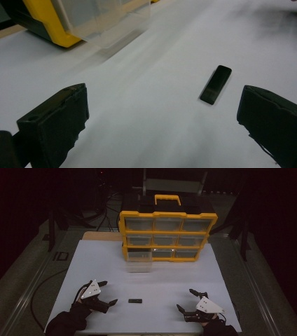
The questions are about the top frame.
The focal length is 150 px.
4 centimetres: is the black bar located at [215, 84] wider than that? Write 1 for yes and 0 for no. 0
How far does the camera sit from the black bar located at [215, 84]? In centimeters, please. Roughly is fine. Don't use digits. eighteen centimetres
